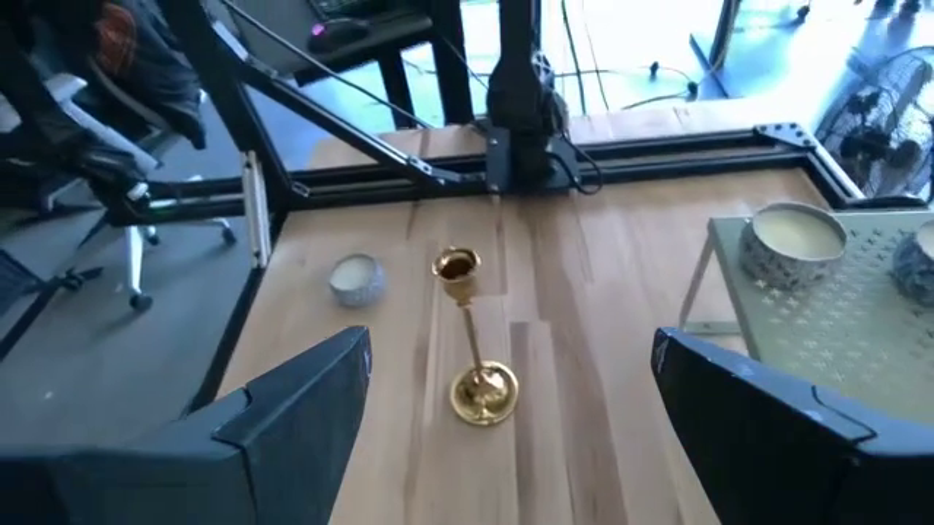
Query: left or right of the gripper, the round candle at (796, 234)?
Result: right
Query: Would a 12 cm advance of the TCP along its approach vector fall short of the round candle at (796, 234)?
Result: yes
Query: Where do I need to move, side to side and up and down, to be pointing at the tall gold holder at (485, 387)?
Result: 0.3 cm to the left, 22.0 cm down
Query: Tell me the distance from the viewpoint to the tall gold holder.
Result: 46.3 cm
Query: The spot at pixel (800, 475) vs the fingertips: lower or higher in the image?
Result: lower
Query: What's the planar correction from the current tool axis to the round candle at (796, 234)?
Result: 20.9 cm to the right, 3.9 cm down
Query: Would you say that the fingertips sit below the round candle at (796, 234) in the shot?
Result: yes
